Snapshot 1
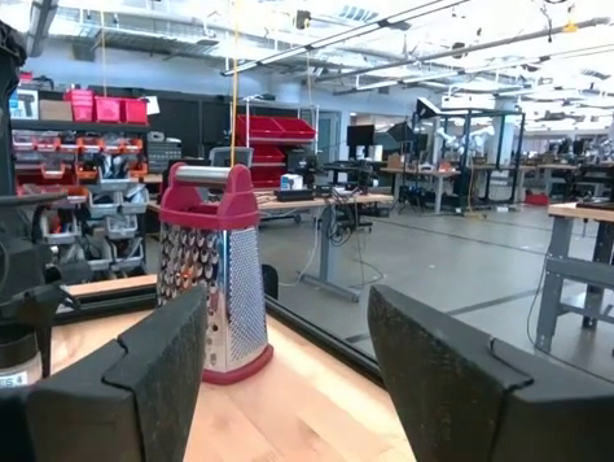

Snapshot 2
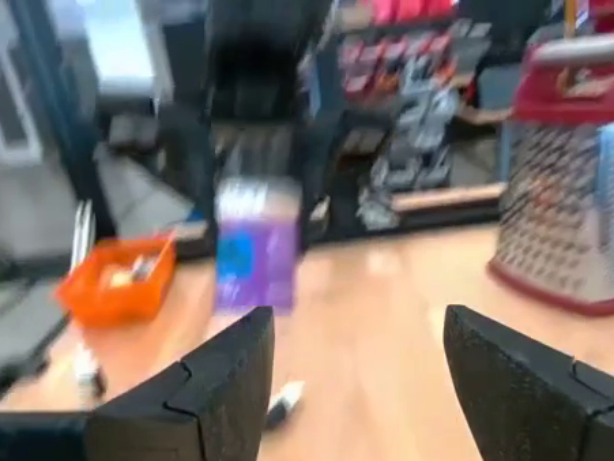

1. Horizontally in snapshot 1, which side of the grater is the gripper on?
Right
